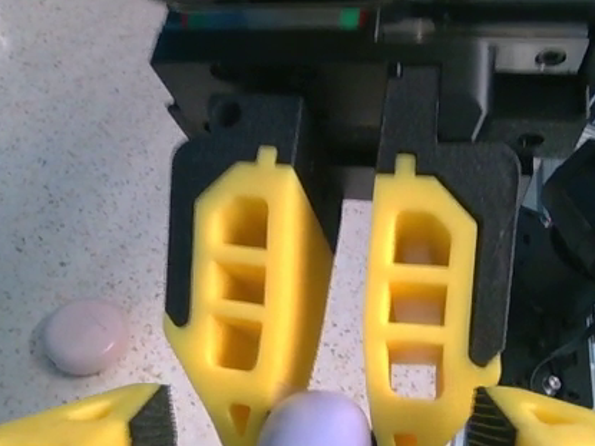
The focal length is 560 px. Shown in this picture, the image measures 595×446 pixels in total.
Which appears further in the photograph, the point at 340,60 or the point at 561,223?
the point at 561,223

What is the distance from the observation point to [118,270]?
1.301ft

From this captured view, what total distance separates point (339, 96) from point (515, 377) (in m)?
0.352

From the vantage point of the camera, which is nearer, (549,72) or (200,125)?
(549,72)

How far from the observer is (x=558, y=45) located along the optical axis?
106 millimetres

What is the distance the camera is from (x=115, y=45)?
567 mm

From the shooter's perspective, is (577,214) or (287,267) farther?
(577,214)

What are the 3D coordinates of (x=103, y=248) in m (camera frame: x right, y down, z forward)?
(-0.139, 0.018, 0.406)

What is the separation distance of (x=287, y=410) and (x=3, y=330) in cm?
31.5

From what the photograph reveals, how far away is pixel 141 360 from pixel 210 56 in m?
0.284

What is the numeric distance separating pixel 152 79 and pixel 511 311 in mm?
389

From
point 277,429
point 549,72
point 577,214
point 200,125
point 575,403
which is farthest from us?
point 575,403

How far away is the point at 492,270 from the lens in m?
0.097

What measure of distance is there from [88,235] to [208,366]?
13.00 inches

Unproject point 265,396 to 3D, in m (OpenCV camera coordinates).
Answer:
(-0.006, 0.033, 0.107)

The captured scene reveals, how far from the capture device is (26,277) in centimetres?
37.8

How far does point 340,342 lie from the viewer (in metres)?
0.397

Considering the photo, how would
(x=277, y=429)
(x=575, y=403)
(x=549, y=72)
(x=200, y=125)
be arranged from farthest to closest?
(x=575, y=403) > (x=200, y=125) > (x=549, y=72) > (x=277, y=429)

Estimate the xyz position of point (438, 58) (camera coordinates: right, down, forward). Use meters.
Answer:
(0.026, -0.031, 0.102)

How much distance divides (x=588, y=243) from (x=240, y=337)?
0.323m

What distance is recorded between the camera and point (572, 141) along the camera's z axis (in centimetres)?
12.5

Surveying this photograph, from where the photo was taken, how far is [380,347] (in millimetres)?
102

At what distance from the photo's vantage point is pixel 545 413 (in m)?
0.077
